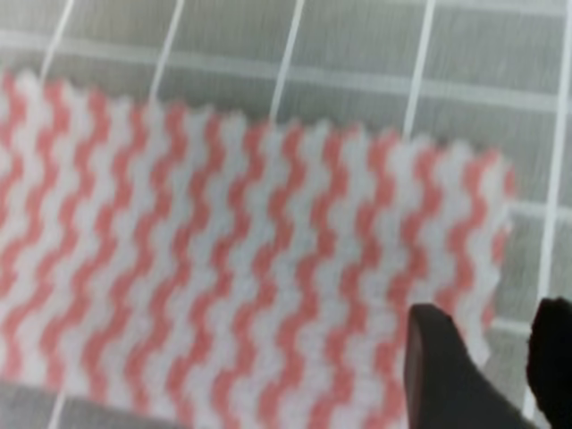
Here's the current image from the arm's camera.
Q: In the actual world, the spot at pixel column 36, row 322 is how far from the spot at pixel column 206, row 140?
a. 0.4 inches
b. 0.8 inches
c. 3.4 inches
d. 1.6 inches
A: c.
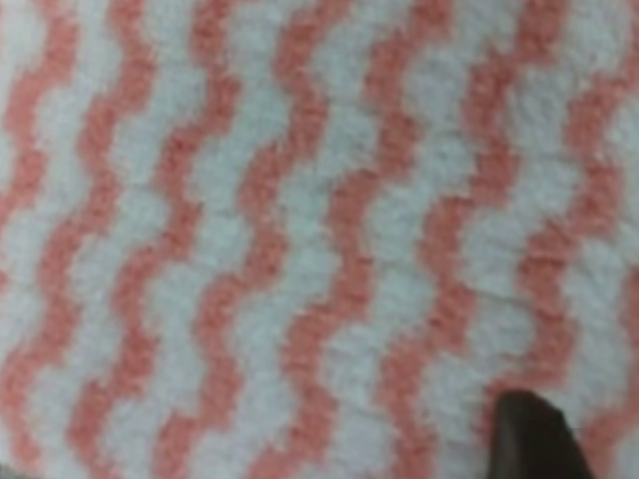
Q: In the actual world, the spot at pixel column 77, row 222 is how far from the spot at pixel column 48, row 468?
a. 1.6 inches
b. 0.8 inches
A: a.
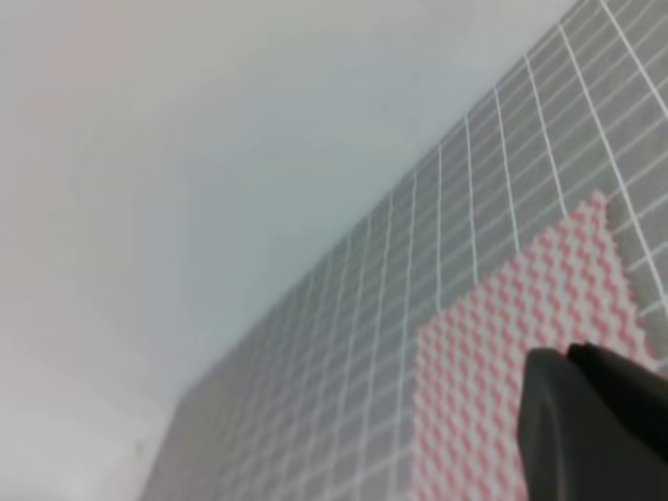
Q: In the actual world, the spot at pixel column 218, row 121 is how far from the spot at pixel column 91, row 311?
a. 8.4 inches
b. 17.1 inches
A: b.
